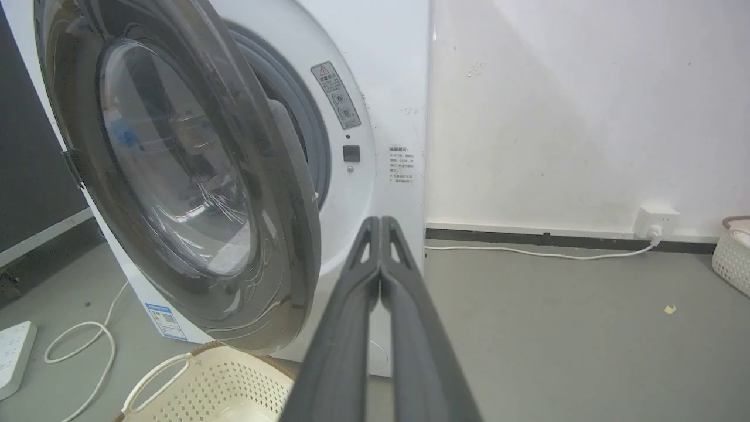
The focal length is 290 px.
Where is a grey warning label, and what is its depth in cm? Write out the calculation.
Pixel: (324, 71)
Edges: (320, 64), (354, 126)
Size in pixels = sqrt((354 - 320)^2 + (126 - 64)^2) = 71 px
Real size ≈ 8.2 cm
Distance = focal length * real size / size in pixels = 290 * 8.2 / 71 = 33.5 cm
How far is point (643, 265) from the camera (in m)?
0.834
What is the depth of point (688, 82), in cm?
67.9
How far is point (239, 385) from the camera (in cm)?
54.5
